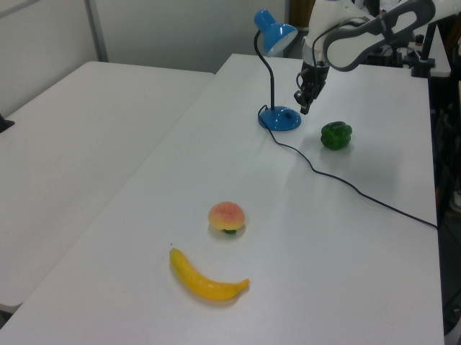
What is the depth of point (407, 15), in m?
0.921
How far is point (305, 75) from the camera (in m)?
1.211
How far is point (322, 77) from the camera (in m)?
1.204
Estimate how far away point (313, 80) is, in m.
1.207
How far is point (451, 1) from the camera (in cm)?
89.5
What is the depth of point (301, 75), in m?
1.225
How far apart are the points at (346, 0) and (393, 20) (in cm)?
16.8
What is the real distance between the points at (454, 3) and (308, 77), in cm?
40.2
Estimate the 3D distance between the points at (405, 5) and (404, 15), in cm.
2.0
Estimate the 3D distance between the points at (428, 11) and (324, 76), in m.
0.345
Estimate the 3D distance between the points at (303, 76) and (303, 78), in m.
0.006
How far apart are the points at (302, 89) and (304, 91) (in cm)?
1.9
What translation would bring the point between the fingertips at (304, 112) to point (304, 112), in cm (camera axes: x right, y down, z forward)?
-0.3, 0.2, -1.6
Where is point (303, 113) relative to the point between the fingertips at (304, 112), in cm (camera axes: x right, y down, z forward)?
-0.5, 0.4, -1.6
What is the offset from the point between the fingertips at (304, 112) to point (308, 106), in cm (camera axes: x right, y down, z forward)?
0.8, -1.5, -2.8
